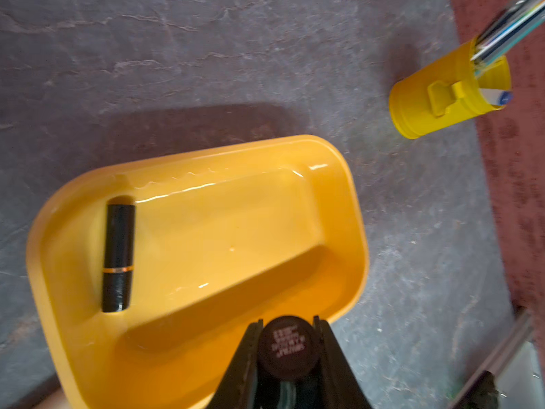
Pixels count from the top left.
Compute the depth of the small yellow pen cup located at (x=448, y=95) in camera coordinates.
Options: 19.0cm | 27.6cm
27.6cm
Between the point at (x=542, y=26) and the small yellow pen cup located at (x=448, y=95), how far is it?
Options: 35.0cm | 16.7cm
35.0cm
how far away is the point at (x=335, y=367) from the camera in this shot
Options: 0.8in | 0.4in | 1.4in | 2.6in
2.6in
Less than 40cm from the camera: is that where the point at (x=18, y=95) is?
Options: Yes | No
Yes
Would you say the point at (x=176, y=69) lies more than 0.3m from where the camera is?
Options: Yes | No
No
